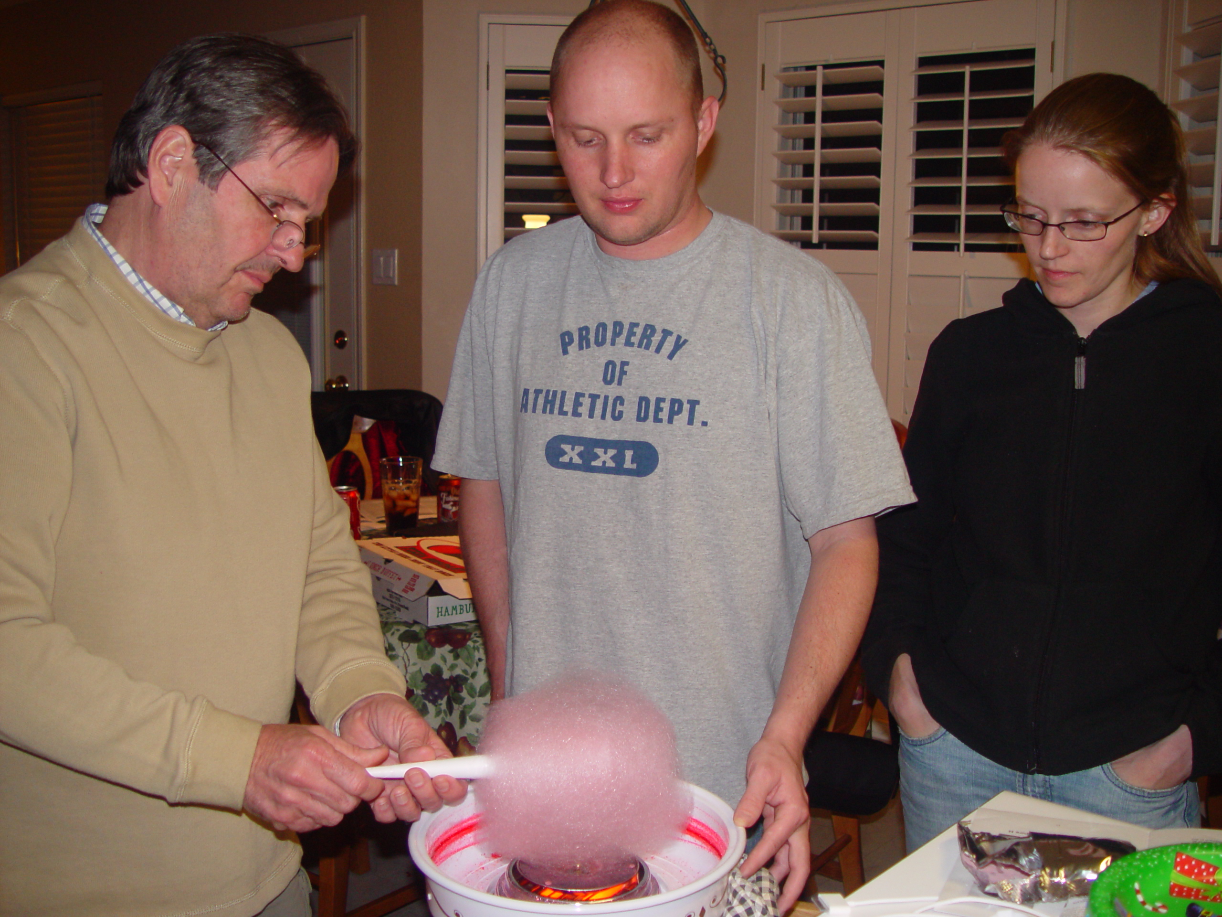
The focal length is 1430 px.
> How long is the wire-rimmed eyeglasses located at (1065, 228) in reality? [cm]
15 cm end to end.
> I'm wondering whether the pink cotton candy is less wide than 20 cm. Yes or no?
yes
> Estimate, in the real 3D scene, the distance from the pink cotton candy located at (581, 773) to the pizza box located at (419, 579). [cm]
88 cm or so.
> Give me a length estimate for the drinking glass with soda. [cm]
Roughly 13 cm.
